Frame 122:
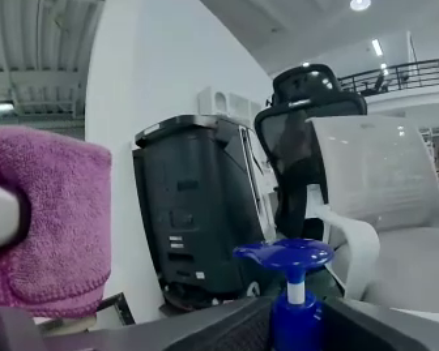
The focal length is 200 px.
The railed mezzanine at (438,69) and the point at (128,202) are 684 cm apart.
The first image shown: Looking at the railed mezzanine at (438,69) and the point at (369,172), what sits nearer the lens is the point at (369,172).
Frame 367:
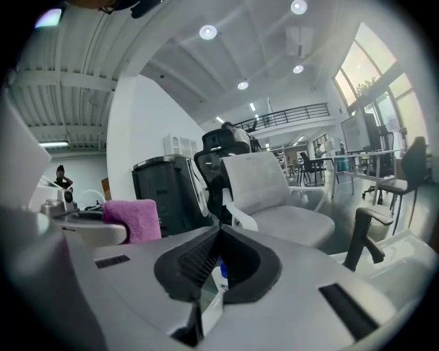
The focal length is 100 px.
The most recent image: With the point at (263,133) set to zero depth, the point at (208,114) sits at 80 cm.
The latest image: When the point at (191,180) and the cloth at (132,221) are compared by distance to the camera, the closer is the cloth at (132,221).
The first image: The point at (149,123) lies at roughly 213 cm from the camera.
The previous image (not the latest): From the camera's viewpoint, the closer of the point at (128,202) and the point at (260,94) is the point at (128,202).
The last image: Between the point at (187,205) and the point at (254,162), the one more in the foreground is the point at (254,162).
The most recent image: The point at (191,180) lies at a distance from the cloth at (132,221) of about 109 cm.
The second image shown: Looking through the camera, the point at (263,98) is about 480 cm away.
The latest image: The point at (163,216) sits 89 cm from the camera.
